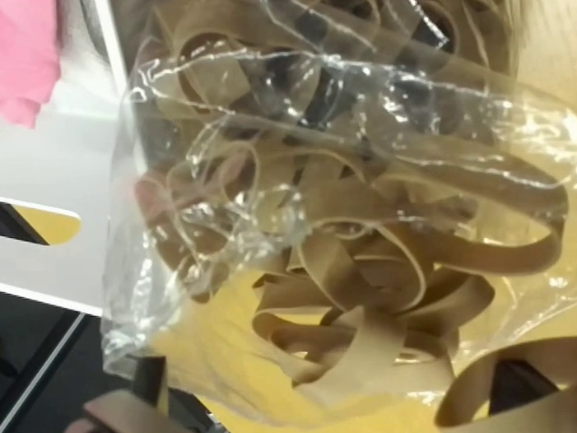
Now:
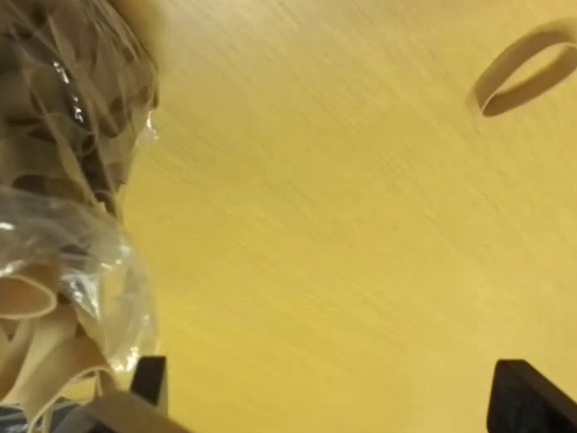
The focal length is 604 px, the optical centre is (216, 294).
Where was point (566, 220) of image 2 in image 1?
out of view
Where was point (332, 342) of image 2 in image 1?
hidden
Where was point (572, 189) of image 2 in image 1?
out of view
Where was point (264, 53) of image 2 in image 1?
out of view
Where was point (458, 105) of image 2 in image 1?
out of view
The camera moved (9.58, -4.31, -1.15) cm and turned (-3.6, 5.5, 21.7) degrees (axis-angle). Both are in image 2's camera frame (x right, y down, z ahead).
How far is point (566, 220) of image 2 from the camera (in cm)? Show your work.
Same point in image 1: out of view, so can't triangulate
Depth ≈ 41.3 cm
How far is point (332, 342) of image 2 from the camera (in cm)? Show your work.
Same point in image 1: hidden, so can't triangulate
Depth ≈ 56.3 cm
